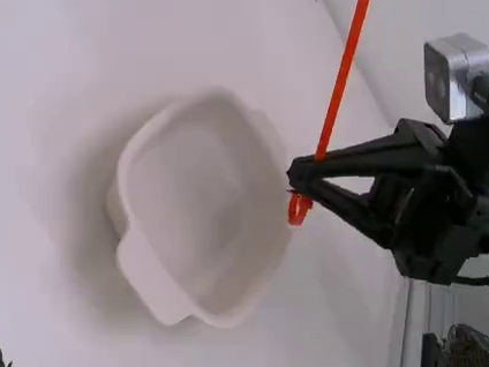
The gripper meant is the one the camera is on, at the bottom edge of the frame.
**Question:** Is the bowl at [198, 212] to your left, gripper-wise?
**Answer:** Yes

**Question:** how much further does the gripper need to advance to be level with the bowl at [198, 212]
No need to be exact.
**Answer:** 10 inches more.

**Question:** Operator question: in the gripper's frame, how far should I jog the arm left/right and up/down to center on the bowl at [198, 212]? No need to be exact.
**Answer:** You'd move 1 inch left and 4 inches down.

